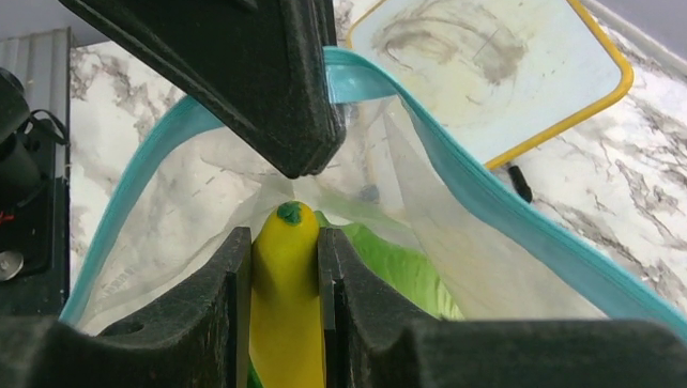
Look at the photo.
Please compute the straight-line distance between the spot at pixel (467,101) and the spot at pixel (662,157).
A. 0.25 m B. 0.40 m
=> A
If I'm looking through this camera, how far away is the spot at pixel (662,157)?
A. 0.10 m B. 0.23 m C. 0.50 m
=> C
Say the depth of the spot at pixel (651,157).
A. 0.73 m B. 0.50 m C. 1.07 m
=> B
Straight-line distance, the spot at pixel (651,157) to the spot at pixel (613,222)?
A. 0.11 m B. 0.07 m
=> A
The spot at pixel (681,218) — depth?
A. 0.45 m B. 1.39 m C. 0.96 m D. 0.66 m
=> A
What's the depth to the spot at pixel (613,222)?
A. 2.53 m B. 1.41 m C. 0.44 m D. 0.79 m
=> C
Verify: the spot at pixel (467,101) has smaller depth from the camera than the spot at pixel (95,176).
A. Yes B. No
=> A
Camera distance of the spot at pixel (461,16)?
A. 0.78 m B. 0.44 m C. 0.25 m D. 1.37 m
=> B
